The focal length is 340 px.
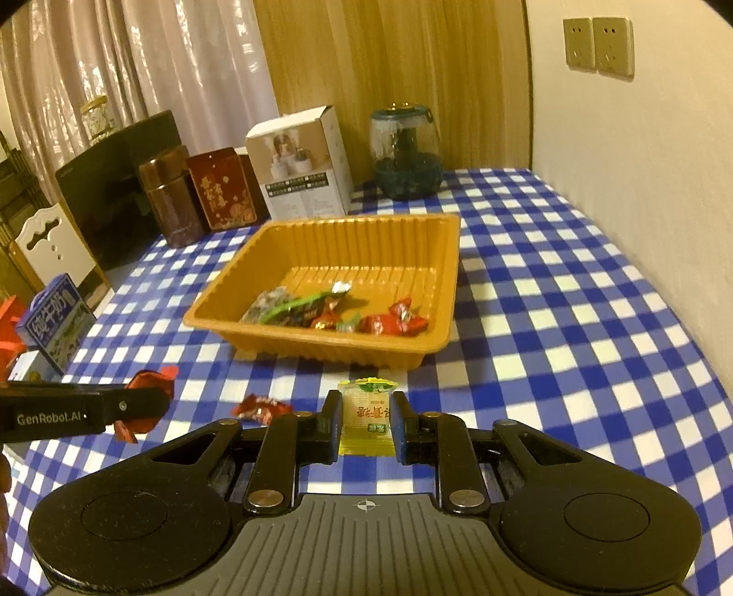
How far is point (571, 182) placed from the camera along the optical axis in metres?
0.503

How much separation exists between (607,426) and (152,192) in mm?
779

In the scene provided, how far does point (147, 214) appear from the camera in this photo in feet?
2.535

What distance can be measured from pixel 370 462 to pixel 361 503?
0.217 m

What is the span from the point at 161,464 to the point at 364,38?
686mm

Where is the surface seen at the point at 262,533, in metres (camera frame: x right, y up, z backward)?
(-0.017, -0.036, -0.047)

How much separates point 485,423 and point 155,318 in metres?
0.475

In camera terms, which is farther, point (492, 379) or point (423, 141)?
point (423, 141)

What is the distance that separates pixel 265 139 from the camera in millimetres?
484

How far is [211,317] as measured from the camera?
363 mm

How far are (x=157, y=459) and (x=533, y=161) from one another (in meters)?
0.802

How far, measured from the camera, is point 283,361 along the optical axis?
357 millimetres

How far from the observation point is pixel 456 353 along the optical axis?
1.073 ft

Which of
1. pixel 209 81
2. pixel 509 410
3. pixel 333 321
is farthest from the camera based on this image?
pixel 209 81

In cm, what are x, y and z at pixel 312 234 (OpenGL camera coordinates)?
(-7.3, 11.3, -45.6)

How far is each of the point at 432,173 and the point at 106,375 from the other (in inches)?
24.13

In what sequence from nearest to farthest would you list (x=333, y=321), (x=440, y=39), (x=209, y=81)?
(x=333, y=321) < (x=440, y=39) < (x=209, y=81)

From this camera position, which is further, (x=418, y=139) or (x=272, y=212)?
(x=272, y=212)

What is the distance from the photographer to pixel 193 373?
0.364 metres

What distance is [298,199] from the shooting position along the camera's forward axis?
0.560 metres

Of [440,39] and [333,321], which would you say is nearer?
[333,321]

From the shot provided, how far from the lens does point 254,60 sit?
110.8cm

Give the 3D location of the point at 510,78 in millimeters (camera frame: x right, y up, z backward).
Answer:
(288, 478, -517)
